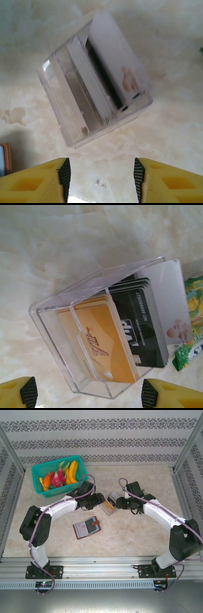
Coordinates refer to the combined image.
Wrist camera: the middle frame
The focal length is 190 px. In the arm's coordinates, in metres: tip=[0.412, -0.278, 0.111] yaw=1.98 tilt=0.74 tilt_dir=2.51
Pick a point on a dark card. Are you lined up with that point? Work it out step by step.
Dark card: pixel (143, 329)
Where the gripper would land, going straight down: (25, 348)
Offset right in the image ≈ 0.085 m
Offset up in the image ≈ 0.017 m
Image right, in the arm's axes = (cos(yaw), sin(yaw)) = (cos(1.98), sin(1.98)) = (-0.398, 0.917)
Image up, in the arm's axes = (-sin(yaw), cos(yaw)) = (-0.917, -0.398)
Move = offset right * image right + offset up * image up = 0.085 * (-0.398, 0.917) + 0.017 * (-0.917, -0.398) = (-0.049, 0.071) m
Goal = tip + move = (0.412, -0.278) + (-0.049, 0.071) = (0.363, -0.207) m
Length of the move = sqrt((-0.049)^2 + 0.071^2) = 0.086 m
Lined up (within 0.02 m)? 0.086 >= 0.02, so no
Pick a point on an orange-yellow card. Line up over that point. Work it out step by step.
Orange-yellow card: pixel (103, 346)
Where the gripper would land, going straight down: (25, 348)
Offset right in the image ≈ 0.055 m
Offset up in the image ≈ 0.003 m
Image right, in the arm's axes = (cos(yaw), sin(yaw)) = (cos(1.98), sin(1.98)) = (-0.398, 0.917)
Image up, in the arm's axes = (-sin(yaw), cos(yaw)) = (-0.917, -0.398)
Move = offset right * image right + offset up * image up = 0.055 * (-0.398, 0.917) + 0.003 * (-0.917, -0.398) = (-0.025, 0.049) m
Goal = tip + move = (0.412, -0.278) + (-0.025, 0.049) = (0.387, -0.229) m
Length of the move = sqrt((-0.025)^2 + 0.049^2) = 0.055 m
Lined up already (within 0.02 m)? 0.055 >= 0.02, so no
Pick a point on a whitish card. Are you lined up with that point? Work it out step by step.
Whitish card: pixel (171, 304)
Where the gripper would land, going straight down: (25, 348)
Offset right in the image ≈ 0.116 m
Offset up in the image ≈ 0.040 m
Image right, in the arm's axes = (cos(yaw), sin(yaw)) = (cos(1.98), sin(1.98)) = (-0.398, 0.917)
Image up, in the arm's axes = (-sin(yaw), cos(yaw)) = (-0.917, -0.398)
Move = offset right * image right + offset up * image up = 0.116 * (-0.398, 0.917) + 0.040 * (-0.917, -0.398) = (-0.083, 0.090) m
Goal = tip + move = (0.412, -0.278) + (-0.083, 0.090) = (0.329, -0.188) m
Length of the move = sqrt((-0.083)^2 + 0.090^2) = 0.122 m
Lined up (within 0.02 m)? 0.122 >= 0.02, so no
